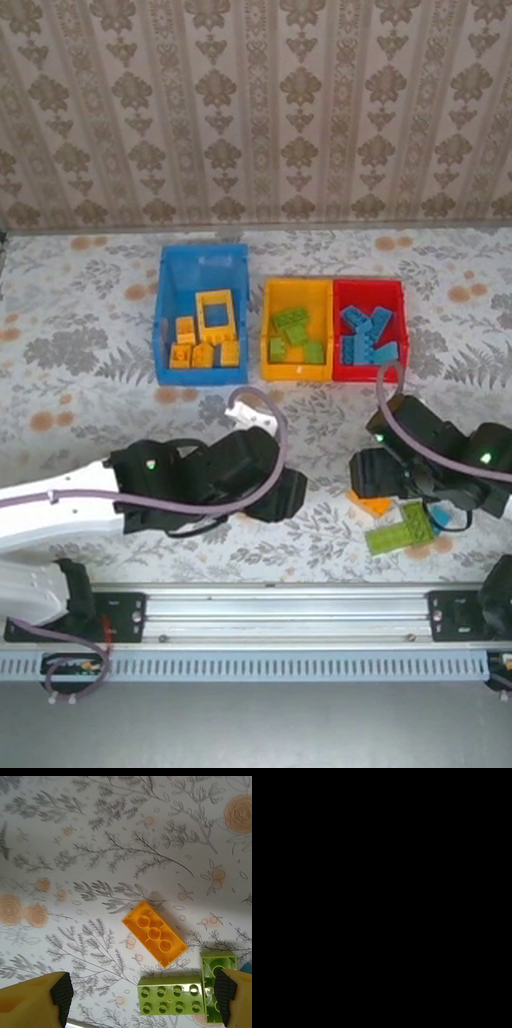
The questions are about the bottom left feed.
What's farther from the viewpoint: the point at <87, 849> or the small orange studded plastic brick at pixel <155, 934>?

the point at <87, 849>

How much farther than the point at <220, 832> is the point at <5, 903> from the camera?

66 millimeters

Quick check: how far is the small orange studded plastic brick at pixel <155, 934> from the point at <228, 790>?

165 millimeters

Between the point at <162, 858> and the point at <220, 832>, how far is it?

65 millimeters

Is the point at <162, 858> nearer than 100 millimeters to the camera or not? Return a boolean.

false

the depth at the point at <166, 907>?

217 millimeters

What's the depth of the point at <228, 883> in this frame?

201 millimeters

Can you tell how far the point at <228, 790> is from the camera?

200 millimeters

